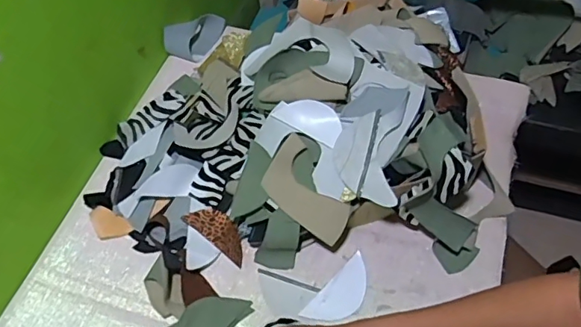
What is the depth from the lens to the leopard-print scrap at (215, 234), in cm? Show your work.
Edges: (185, 215), (242, 263)
Actual size across the view ≈ 10.3 cm
Size in the image = √((242 − 185)² + (263 − 215)²) = 75 px
Focal length ≈ 510 px
Distance = focal length × actual size ÷ size in the image = 510 × 10.3 ÷ 75 = 70.0 cm
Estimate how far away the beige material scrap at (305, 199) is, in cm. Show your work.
Edges: (275, 153), (339, 243)
Actual size across the view ≈ 14.3 cm
Size in the image = √((339 − 275)² + (243 − 153)²) = 110 px
Distance = focal length × actual size ÷ size in the image = 510 × 14.3 ÷ 110 = 66.3 cm
